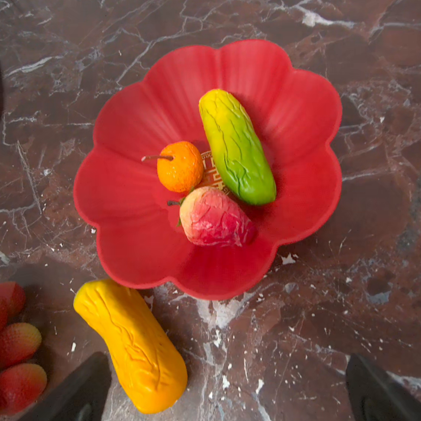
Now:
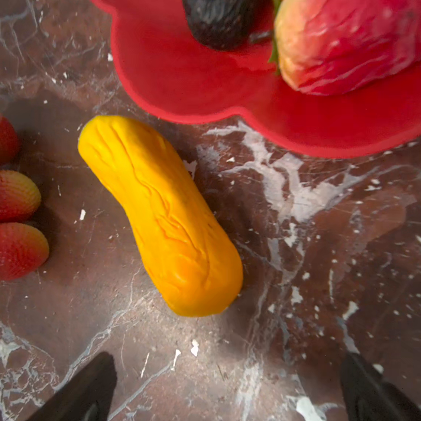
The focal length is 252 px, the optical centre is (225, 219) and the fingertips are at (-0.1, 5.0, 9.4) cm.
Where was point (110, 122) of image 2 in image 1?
[94, 287]
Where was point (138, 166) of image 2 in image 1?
[112, 314]
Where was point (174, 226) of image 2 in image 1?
[136, 351]
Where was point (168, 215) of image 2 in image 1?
[132, 344]
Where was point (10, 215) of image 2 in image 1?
[19, 358]
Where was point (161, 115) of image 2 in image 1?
[127, 284]
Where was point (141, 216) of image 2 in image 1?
[115, 346]
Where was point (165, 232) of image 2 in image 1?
[131, 356]
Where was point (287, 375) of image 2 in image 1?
out of view
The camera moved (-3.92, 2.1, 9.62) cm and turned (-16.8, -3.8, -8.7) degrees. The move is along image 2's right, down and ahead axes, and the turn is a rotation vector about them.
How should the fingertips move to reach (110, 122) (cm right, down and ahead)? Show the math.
In image 1: (94, 287)
Lens distortion: small, but non-square pixels can throw off triangulation
Estimated depth ≈ 13.5 cm
Right of the camera ≈ -6.2 cm
Down from the camera ≈ -4.9 cm
From the fingertips = (right, down, depth) − fingertips = (-6.2, -4.9, 13.5) − (-0.1, 5.0, 9.4) = (-6.1, -9.9, 4.1) cm
If I closed now, would that point be between the fingertips? no
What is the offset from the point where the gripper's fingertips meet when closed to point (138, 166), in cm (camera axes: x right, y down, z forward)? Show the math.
In image 1: (112, 314)
Lens distortion: small, but non-square pixels can throw off triangulation
Estimated depth ≈ 12.9 cm
Right of the camera ≈ -4.5 cm
Down from the camera ≈ -2.5 cm
From the fingertips = (right, down, depth) − fingertips = (-4.5, -2.5, 12.9) − (-0.1, 5.0, 9.4) = (-4.4, -7.5, 3.5) cm
If I closed now, would that point be between the fingertips? no
